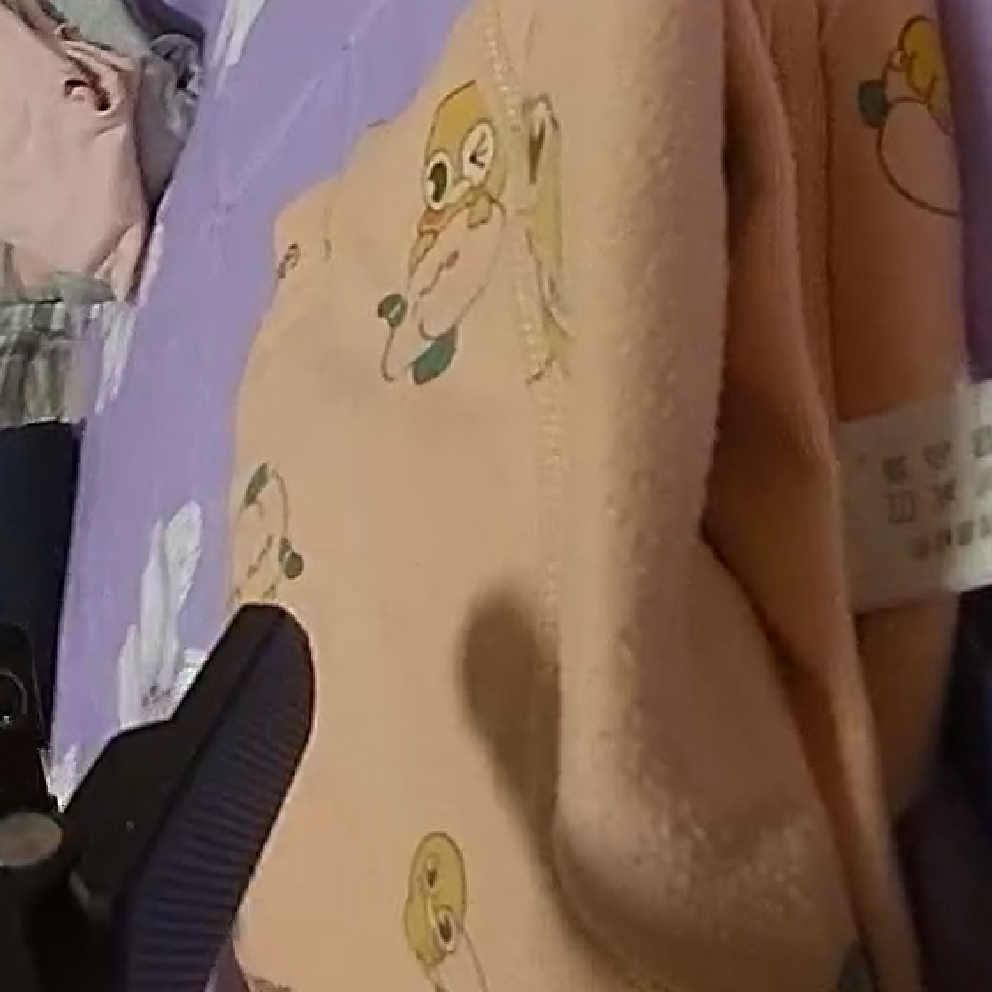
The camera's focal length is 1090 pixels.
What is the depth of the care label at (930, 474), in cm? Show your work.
Actual size: about 2.0 cm
Opposite edges: (924, 400), (942, 597)
Size in pixels = sqrt((942 - 924)^2 + (597 - 400)^2) = 198 px
Distance = focal length * actual size / size in pixels = 1090 * 2.0 / 198 = 11.0 cm
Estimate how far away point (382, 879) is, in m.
0.142
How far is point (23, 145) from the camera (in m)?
0.725
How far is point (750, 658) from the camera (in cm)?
9.7
